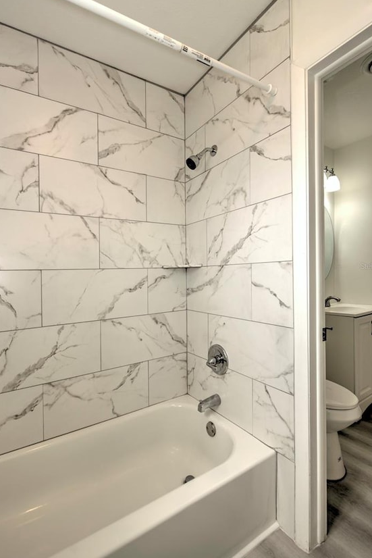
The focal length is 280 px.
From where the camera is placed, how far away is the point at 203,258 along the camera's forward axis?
189 cm

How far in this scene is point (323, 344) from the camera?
1297 mm

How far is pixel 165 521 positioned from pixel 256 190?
1489 millimetres

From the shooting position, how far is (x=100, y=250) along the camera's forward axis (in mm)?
1701

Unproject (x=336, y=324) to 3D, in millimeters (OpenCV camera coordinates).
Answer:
(1326, 395, 2532)

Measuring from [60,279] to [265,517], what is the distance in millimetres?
1598

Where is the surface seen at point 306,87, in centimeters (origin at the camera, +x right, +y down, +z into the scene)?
(52, -83, 119)

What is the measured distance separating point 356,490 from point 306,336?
118 centimetres

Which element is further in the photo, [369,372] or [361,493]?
[369,372]

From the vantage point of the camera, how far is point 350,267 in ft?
9.65

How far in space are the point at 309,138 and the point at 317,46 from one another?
36cm

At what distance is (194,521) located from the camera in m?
1.17

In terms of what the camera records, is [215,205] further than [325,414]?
Yes

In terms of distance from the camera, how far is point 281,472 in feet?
4.68

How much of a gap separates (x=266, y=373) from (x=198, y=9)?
73.6 inches

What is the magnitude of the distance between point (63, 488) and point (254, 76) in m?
2.44

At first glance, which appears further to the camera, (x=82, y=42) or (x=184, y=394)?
(x=184, y=394)

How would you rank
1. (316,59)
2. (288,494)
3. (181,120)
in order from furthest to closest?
1. (181,120)
2. (288,494)
3. (316,59)

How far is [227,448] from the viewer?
63.5 inches

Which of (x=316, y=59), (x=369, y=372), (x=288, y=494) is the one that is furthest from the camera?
(x=369, y=372)

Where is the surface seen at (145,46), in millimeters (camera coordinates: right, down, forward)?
(-233, -1331, 1542)

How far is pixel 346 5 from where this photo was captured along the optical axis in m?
1.04

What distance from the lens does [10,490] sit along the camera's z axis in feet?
4.75
